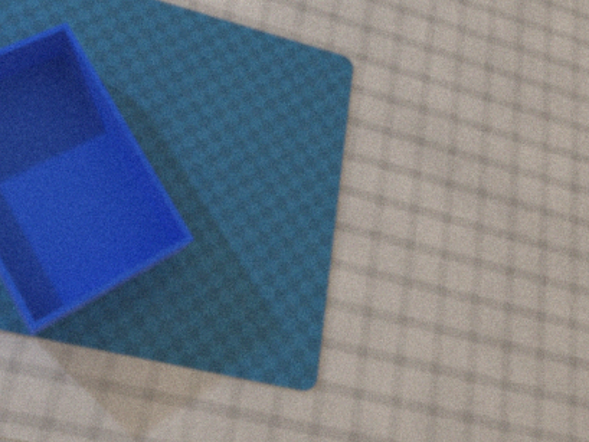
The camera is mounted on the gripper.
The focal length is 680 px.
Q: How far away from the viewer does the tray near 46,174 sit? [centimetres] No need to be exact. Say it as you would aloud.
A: forty-five centimetres
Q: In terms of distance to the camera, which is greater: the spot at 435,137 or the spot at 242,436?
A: the spot at 435,137
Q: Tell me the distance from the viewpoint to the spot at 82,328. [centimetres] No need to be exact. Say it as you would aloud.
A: forty-four centimetres
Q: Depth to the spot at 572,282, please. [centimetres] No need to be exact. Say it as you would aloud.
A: fifty-nine centimetres
